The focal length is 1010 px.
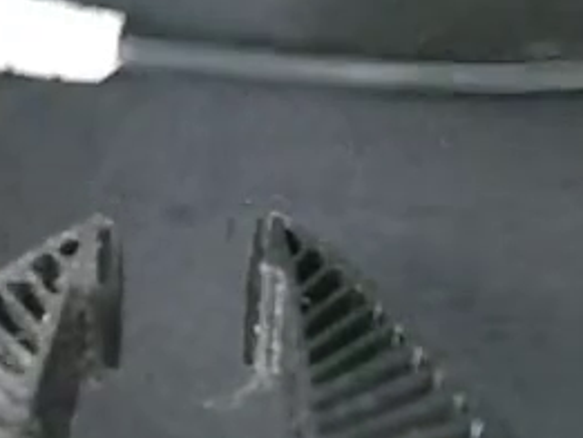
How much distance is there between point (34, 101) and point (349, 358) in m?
0.080

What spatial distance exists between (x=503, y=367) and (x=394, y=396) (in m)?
0.077

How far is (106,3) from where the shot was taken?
0.153m

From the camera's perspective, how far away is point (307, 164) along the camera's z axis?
16.2cm

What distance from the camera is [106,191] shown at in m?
0.167

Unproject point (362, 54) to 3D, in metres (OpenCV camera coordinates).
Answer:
(0.011, -0.025, 0.154)

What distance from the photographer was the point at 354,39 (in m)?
0.153

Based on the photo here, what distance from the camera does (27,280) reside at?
4.45 inches

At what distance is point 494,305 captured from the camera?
169 millimetres

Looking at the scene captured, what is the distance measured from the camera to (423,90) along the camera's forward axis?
0.507 ft

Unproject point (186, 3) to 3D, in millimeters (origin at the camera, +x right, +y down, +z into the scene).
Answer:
(-16, -33, 152)

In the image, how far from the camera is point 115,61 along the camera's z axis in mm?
156

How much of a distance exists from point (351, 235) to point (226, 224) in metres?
0.020

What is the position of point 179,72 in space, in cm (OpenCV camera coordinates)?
(-1.7, -2.3, 15.7)

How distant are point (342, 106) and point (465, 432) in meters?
0.070

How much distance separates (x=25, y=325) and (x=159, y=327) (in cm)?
7.0

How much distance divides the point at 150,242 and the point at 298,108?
0.114 ft

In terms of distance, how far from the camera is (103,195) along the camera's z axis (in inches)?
6.58
